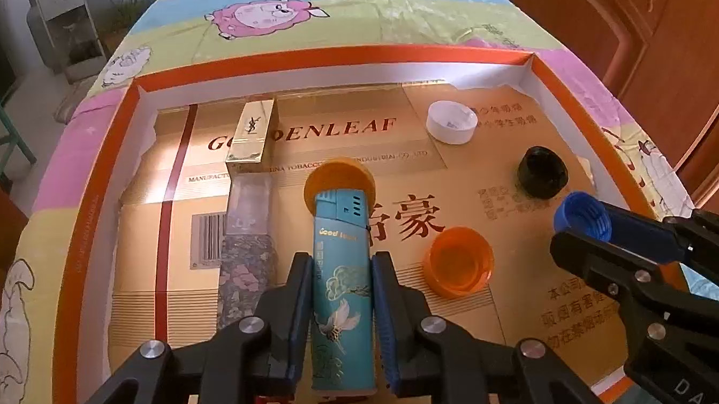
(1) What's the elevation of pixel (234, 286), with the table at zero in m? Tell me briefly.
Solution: Relative to the table, the height of pixel (234, 286) is 0.018 m.
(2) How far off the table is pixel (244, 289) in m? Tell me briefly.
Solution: Pixel (244, 289) is 0.017 m above the table.
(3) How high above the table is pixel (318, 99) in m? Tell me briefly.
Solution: Measured up from the table, pixel (318, 99) is at 0.000 m.
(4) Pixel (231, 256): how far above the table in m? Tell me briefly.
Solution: Pixel (231, 256) is 0.019 m above the table.
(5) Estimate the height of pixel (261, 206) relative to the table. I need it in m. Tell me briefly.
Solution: Measured up from the table, pixel (261, 206) is at 0.020 m.
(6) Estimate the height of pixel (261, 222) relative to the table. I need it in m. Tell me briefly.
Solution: Pixel (261, 222) is 0.020 m above the table.
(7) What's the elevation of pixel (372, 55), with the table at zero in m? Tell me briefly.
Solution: Measured up from the table, pixel (372, 55) is at 0.024 m.
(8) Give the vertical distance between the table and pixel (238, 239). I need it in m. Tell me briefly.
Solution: Measured up from the table, pixel (238, 239) is at 0.019 m.
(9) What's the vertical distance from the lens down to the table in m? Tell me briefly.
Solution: The camera is 0.131 m above the table.
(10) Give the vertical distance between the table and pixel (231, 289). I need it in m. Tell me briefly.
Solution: Pixel (231, 289) is 0.017 m above the table.
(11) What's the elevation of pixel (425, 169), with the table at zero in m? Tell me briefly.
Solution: Pixel (425, 169) is 0.000 m above the table.
